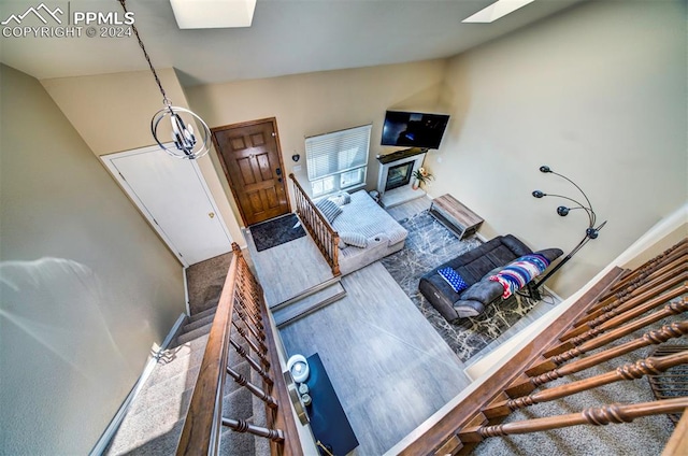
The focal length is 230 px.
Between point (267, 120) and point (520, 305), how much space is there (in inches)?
192

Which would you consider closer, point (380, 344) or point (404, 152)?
point (380, 344)

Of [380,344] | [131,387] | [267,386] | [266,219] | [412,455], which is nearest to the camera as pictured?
[412,455]

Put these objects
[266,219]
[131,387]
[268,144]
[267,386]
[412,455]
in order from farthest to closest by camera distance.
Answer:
[266,219] > [268,144] > [131,387] > [267,386] > [412,455]

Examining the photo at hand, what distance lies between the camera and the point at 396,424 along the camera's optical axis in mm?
2451

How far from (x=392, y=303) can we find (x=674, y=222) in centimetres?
297

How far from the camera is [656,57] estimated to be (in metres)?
2.30

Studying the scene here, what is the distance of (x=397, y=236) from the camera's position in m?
3.96

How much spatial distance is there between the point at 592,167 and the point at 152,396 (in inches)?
208

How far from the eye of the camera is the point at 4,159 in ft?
4.82

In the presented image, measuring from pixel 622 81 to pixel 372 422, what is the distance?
4.65m

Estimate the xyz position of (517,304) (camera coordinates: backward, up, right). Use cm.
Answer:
(-355, -120, 270)

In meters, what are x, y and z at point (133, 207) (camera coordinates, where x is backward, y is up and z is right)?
(-2.91, 0.27, -2.68)

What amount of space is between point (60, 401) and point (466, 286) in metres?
3.93

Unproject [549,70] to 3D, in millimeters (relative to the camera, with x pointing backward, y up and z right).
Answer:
(-3031, 2093, 2735)

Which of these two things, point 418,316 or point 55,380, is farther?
point 418,316

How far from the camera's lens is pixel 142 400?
1766 millimetres

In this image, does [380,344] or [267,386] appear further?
[380,344]

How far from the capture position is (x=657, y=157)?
2453mm

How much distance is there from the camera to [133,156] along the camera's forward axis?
2.66 metres

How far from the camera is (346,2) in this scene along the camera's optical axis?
1.81 meters

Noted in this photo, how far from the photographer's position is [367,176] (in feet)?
16.9

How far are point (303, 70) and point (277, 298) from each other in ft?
10.6
